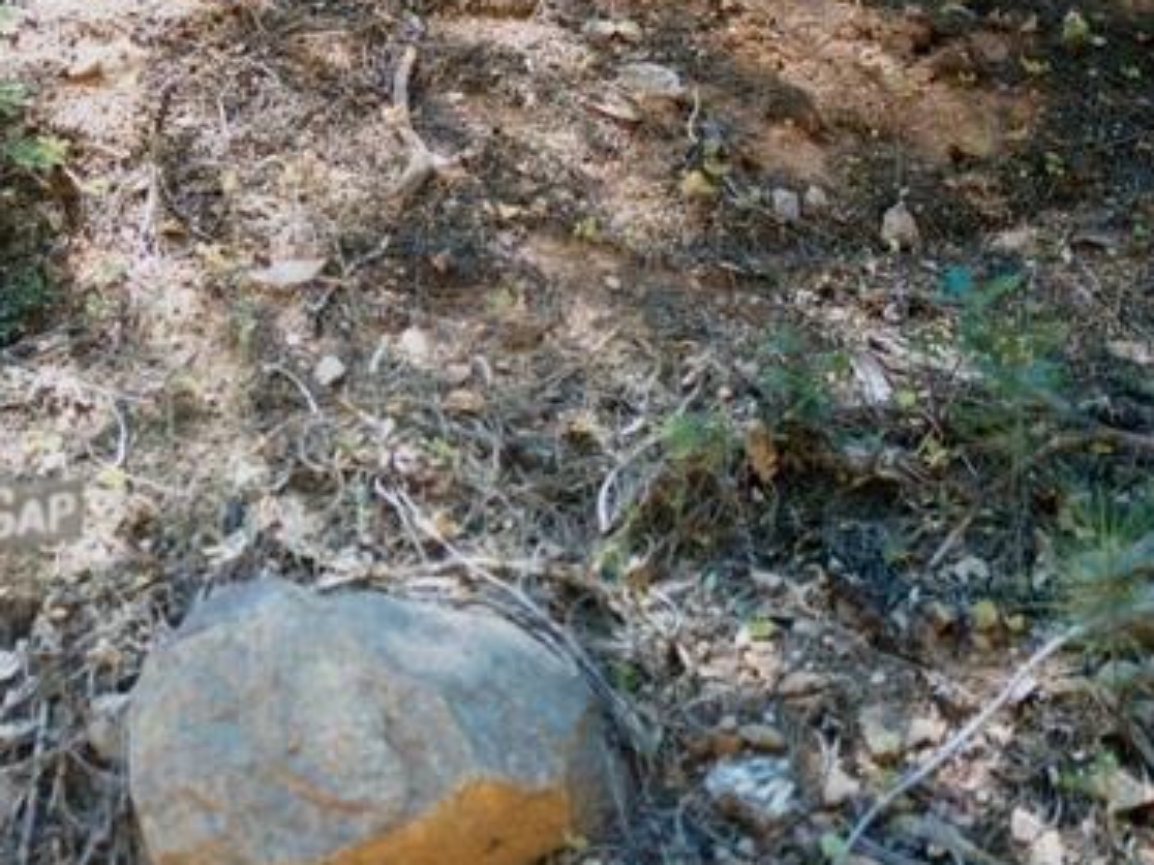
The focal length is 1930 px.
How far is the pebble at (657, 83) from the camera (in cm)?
530.9
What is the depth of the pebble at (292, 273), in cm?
469.3
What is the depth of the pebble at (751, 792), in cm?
367.4
